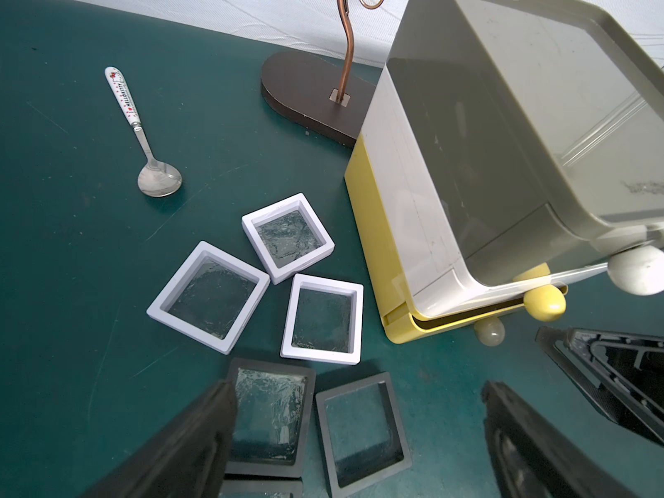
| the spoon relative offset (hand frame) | Left: 19.4 cm, up: 1.8 cm, forward: 20.2 cm. |
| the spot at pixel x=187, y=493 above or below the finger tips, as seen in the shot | Below. |
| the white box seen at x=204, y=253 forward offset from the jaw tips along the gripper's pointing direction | 15.8 cm. |
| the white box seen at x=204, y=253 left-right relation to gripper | Left. |
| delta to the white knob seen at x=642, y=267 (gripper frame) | Right: 16.3 cm, up: 0.3 cm, forward: 7.5 cm. |
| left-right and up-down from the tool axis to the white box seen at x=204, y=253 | Left: 14.0 cm, down: 3.4 cm. |
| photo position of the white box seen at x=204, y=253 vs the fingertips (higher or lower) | Higher. |
